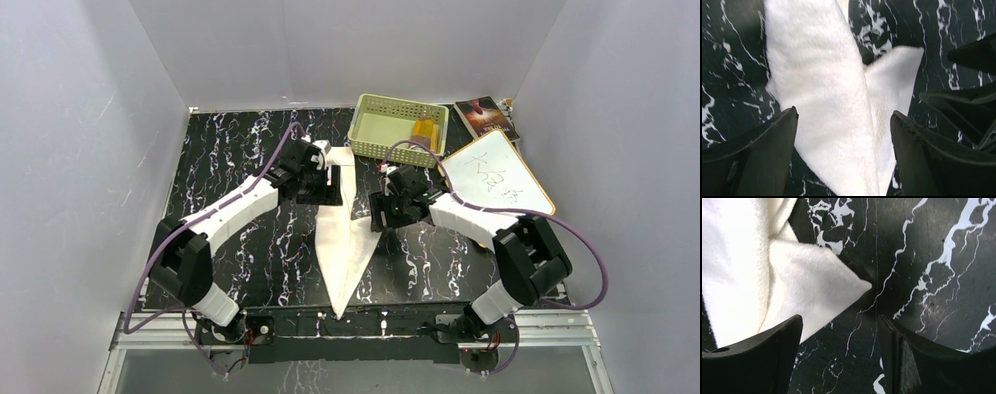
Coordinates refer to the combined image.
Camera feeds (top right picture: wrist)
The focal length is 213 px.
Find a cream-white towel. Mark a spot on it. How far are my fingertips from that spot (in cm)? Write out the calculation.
Where the fingertips would meet: pixel (842, 114), depth ≈ 14.9 cm
Cream-white towel: pixel (813, 65), depth ≈ 19.8 cm
Ahead = object depth - fingertip depth = 19.8 - 14.9 = 4.9 cm
Right of the fingertips ≈ -2.8 cm
Down from the fingertips ≈ -3.9 cm
Distance = √(ahead² + right² + down²) = √(4.9² + (-2.8)² + (-3.9)²) = 6.9 cm
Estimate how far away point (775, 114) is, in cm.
24.7
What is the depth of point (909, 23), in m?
0.274
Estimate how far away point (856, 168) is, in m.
0.288
